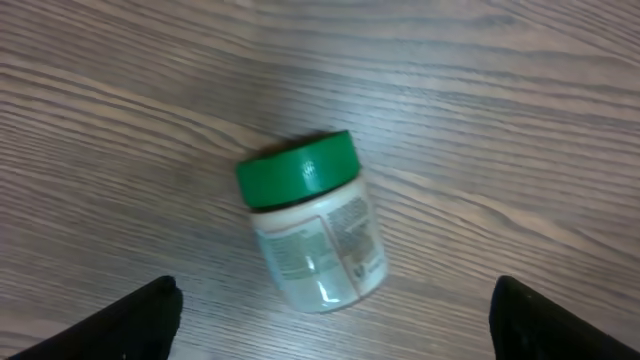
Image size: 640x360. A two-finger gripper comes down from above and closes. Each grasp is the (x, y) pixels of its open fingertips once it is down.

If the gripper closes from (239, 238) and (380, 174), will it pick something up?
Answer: Yes

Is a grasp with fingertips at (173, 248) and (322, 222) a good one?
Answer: No

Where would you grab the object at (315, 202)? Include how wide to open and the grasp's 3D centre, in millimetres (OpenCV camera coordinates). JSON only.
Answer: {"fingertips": [[240, 242], [386, 194]], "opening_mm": 86, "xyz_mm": [-5, 21, 184]}

